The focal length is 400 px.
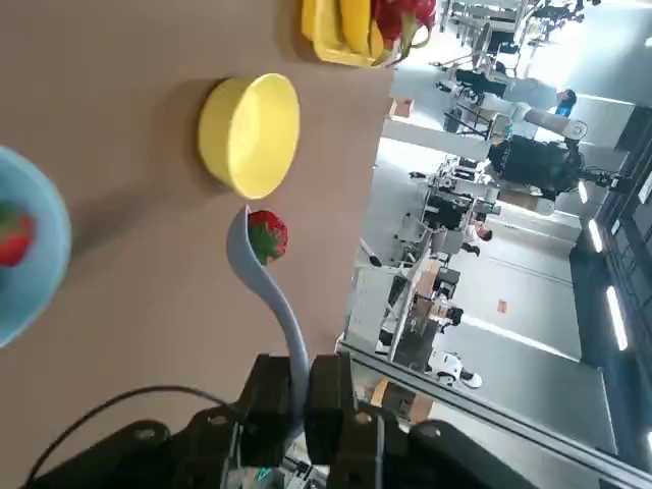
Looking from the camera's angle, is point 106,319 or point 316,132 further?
point 316,132

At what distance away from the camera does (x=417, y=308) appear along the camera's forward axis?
9.332ft

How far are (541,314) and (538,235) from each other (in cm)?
186.6

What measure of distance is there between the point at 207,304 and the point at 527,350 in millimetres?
6024

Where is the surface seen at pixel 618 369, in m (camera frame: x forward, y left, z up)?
(4.922, -3.653, -1.522)

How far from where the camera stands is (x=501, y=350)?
5531 mm

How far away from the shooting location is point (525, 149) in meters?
2.08

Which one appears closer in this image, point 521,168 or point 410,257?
point 521,168

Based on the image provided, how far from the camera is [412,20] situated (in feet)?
1.64

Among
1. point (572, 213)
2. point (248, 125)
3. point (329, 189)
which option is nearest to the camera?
point (248, 125)

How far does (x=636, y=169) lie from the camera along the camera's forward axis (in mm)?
5795

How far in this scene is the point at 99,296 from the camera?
1.033ft

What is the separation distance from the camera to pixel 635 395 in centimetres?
451.0

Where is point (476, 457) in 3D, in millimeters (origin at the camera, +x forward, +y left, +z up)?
(90, -34, -48)

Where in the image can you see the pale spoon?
(268, 288)

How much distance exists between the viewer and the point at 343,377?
0.13 metres

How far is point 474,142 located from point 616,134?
4.92m

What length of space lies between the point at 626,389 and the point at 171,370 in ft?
19.32
